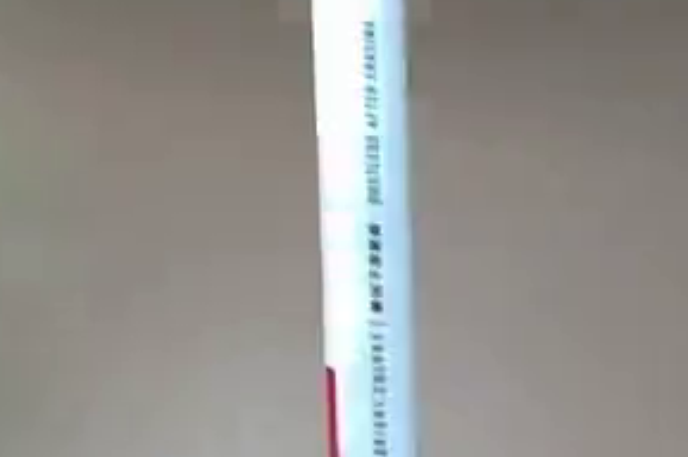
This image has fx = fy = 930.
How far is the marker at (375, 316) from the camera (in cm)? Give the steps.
Actual span ~ 1.4 cm
Edge pixels: (325, 318), (413, 315)
Apparent span = sqrt((413 - 325)**2 + (318 - 315)**2) = 88 px
Distance = focal length * actual span / apparent span = 930 * 1.4 / 88 = 14.8 cm
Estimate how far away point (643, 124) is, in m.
0.52
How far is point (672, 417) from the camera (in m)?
0.52
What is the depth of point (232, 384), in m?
0.58
